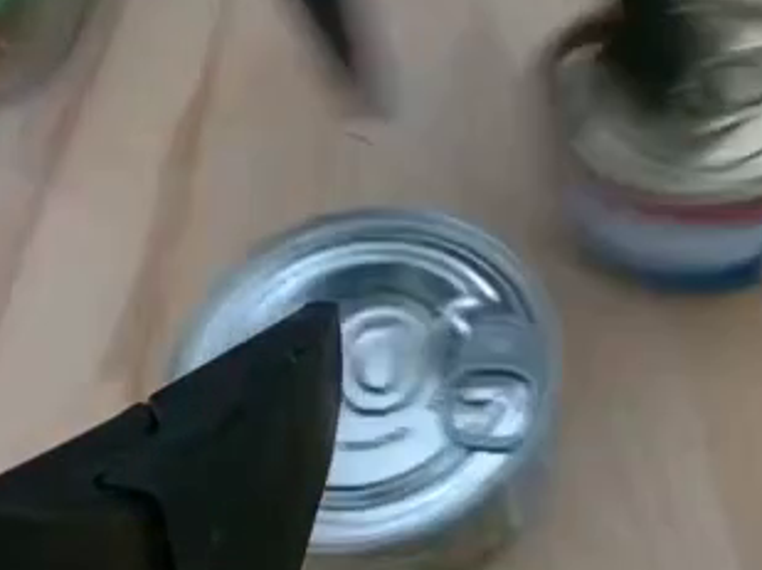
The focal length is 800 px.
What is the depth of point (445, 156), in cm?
26.5
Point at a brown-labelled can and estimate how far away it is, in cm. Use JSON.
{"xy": [373, 378], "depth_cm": 16.7}
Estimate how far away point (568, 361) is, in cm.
20.7
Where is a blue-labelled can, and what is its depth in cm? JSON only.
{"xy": [706, 109], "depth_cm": 20.4}
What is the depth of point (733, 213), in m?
0.20
